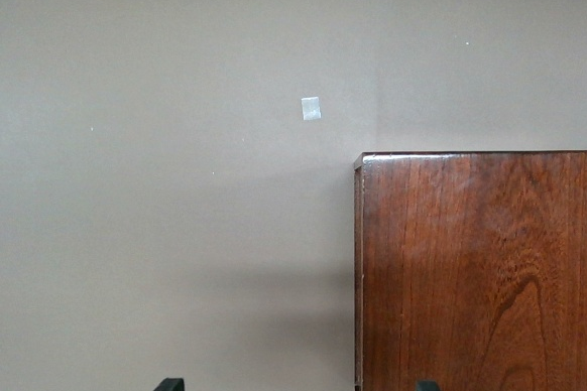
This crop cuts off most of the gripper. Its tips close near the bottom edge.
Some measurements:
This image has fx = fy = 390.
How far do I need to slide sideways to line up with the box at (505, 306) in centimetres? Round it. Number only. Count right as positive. 18
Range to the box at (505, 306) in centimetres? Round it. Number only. 37
